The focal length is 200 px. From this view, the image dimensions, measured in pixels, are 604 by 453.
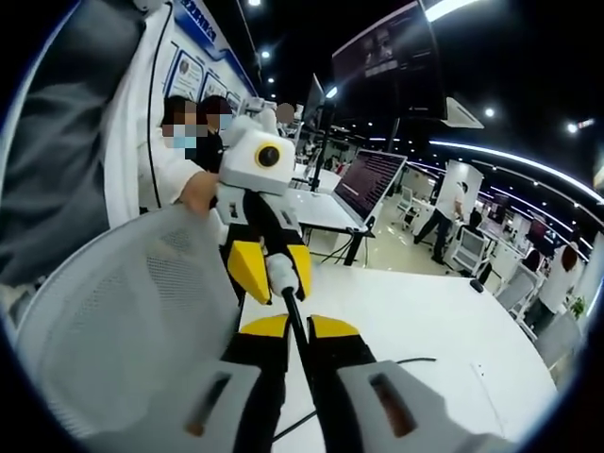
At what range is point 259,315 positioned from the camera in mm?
371

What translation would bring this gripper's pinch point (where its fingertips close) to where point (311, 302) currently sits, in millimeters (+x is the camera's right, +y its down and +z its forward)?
(19, 114, 324)

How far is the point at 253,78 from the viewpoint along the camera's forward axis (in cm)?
330.4

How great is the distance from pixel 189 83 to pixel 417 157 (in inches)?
228.55

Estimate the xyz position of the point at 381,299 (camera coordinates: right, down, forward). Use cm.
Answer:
(22.8, 20.4, 51.2)

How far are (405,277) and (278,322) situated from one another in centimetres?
69.8

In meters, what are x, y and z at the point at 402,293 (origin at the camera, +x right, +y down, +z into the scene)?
(0.323, 0.211, 0.558)

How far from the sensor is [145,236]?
0.180 meters

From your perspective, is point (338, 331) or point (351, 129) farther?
point (351, 129)

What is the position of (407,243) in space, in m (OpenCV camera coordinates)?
(2.038, 0.280, 3.469)

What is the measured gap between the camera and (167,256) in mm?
213

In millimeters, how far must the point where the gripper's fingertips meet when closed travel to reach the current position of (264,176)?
140

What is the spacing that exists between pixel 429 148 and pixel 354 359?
6334 mm

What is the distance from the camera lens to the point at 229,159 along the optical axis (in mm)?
179

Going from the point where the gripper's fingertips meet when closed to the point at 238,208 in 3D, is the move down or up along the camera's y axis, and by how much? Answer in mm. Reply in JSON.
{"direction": "up", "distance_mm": 80}

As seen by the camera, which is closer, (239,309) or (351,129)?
(239,309)

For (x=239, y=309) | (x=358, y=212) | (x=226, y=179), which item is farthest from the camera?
(x=358, y=212)

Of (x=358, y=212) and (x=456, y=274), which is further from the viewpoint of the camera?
(x=456, y=274)

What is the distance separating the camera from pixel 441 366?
29.2 cm

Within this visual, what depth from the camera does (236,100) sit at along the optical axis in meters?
3.163

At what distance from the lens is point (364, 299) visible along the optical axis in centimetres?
49.8

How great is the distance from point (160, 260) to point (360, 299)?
0.473m

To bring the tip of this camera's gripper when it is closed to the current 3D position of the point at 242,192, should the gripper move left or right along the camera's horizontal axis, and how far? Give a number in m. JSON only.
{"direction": "left", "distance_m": 0.064}

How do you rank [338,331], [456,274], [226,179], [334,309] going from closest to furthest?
[338,331] < [226,179] < [334,309] < [456,274]

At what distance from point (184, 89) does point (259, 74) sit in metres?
2.633

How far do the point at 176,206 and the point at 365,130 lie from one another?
5.152 m

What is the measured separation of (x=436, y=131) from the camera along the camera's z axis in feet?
12.456
